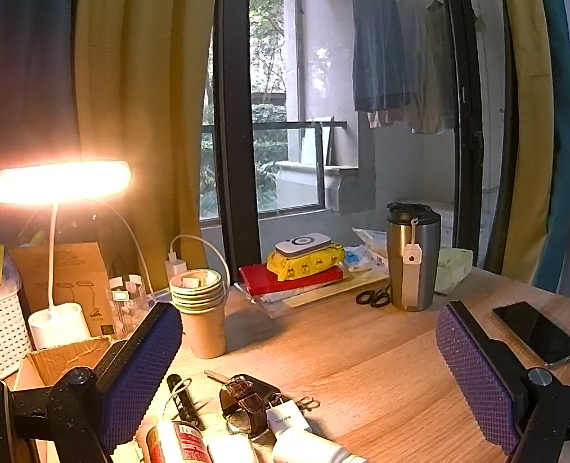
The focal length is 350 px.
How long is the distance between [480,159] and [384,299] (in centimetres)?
77.1

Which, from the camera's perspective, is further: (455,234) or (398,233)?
(455,234)

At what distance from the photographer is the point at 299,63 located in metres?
0.844

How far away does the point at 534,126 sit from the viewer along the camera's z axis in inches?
34.49

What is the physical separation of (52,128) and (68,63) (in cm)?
11.0

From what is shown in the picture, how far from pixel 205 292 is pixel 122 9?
1.616 ft

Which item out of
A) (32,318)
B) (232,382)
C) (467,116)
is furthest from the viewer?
(467,116)

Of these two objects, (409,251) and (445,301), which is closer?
(409,251)

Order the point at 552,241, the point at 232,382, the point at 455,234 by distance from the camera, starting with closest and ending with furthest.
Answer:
the point at 232,382, the point at 552,241, the point at 455,234

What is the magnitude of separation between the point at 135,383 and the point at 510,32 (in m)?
1.369

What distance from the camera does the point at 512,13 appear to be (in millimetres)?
834

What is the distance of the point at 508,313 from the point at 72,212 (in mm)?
724

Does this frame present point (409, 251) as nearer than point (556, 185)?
Yes

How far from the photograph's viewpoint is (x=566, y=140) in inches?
31.38

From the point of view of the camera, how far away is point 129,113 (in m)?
0.527

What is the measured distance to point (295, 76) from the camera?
0.849 m

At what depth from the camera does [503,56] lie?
101.4 centimetres

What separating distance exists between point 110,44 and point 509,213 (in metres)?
1.249

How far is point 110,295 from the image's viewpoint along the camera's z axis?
1.445ft

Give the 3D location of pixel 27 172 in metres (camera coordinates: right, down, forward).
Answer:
(-0.242, -0.049, 0.256)

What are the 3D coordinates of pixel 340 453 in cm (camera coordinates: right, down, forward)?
(4.2, 18.4, 24.1)

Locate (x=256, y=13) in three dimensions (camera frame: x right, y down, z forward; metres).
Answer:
(-0.078, -0.522, 0.717)

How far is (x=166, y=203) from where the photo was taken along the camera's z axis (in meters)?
0.611
